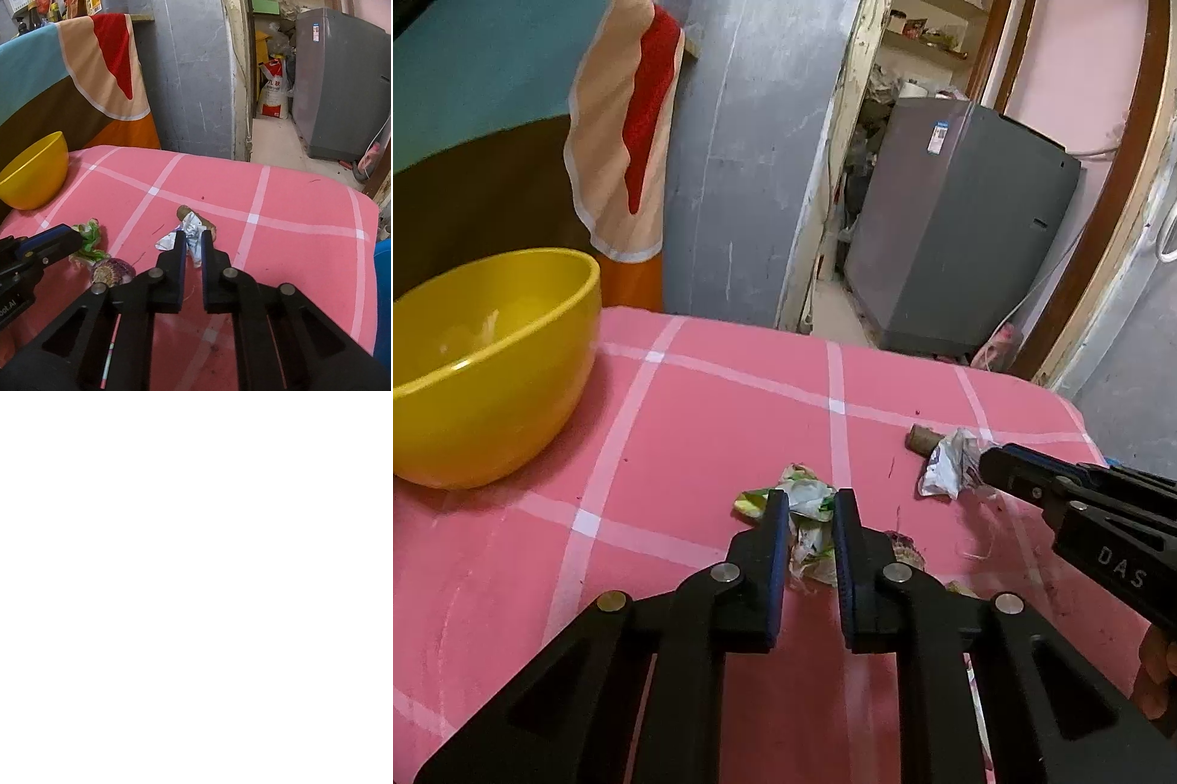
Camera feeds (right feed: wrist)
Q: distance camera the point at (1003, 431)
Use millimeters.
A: It's roughly 221 mm from the lens.
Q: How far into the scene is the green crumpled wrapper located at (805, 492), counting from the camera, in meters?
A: I'd say 0.132 m.
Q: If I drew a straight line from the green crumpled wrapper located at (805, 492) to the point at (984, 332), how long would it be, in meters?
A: Close to 1.225 m.
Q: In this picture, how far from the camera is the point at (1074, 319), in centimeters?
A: About 69.1 cm from the camera.
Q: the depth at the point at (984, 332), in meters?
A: 1.126 m or so.
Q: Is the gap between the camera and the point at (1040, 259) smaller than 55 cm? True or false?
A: false
